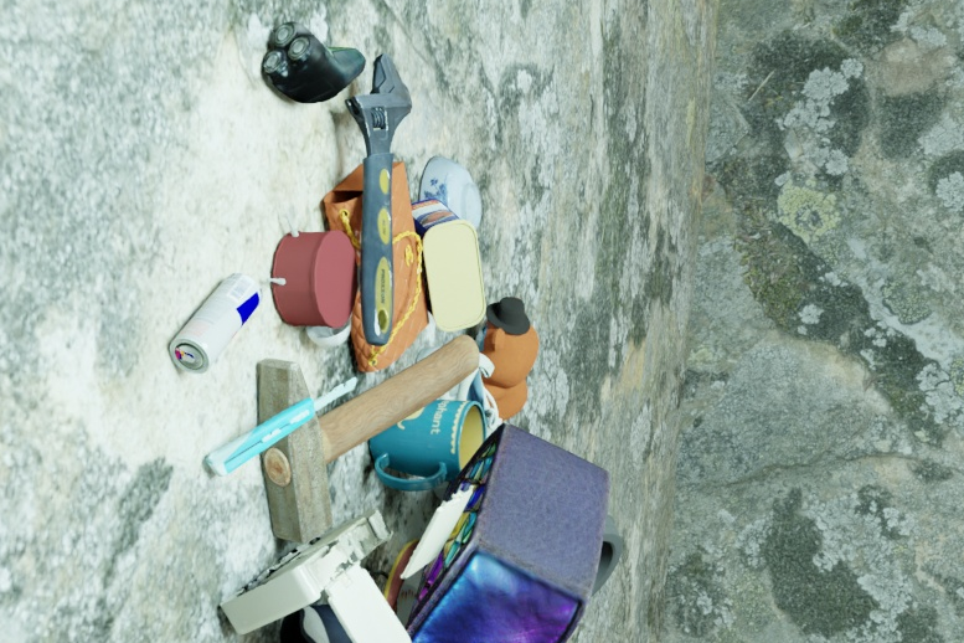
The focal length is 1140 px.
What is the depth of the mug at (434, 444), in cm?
115.1
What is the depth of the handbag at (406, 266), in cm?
109.0
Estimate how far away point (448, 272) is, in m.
1.149
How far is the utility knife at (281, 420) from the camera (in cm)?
91.2
